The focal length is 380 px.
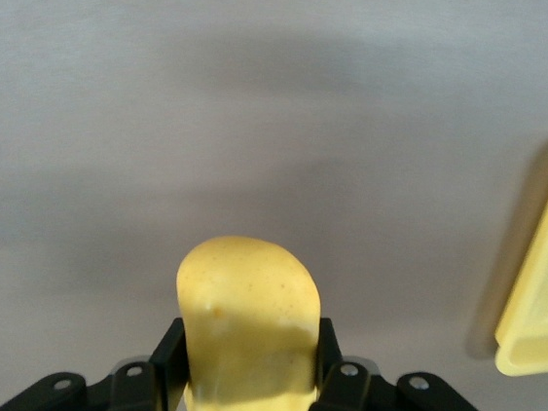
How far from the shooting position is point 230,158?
0.856ft

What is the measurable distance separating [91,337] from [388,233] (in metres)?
0.25

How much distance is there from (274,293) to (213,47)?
171 mm

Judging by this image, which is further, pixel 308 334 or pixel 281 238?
pixel 281 238

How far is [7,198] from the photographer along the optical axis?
0.791 ft

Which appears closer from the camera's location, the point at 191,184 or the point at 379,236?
the point at 191,184

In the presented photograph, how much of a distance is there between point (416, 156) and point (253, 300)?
218 millimetres

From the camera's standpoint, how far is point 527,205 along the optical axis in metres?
0.33

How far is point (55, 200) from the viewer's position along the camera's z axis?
248 millimetres

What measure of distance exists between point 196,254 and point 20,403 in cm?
6.3

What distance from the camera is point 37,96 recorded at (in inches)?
8.78

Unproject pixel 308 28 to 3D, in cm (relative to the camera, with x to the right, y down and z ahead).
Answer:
(2.2, -11.2, 23.9)

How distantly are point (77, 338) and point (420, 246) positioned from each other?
291 mm

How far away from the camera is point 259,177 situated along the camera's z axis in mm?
271

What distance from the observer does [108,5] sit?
0.698ft

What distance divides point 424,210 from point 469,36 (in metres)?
0.13

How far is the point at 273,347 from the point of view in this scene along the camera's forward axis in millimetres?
122

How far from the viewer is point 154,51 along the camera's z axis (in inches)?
8.91

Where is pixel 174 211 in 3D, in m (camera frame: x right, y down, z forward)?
(-0.070, 0.005, 0.268)

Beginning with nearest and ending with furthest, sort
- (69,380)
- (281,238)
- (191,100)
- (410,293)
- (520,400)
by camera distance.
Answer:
(69,380), (191,100), (281,238), (410,293), (520,400)

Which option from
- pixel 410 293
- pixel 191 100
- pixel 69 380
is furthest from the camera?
pixel 410 293

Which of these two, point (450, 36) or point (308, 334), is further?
point (450, 36)

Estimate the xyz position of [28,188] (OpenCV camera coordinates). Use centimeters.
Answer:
(-15.8, -1.1, 24.2)
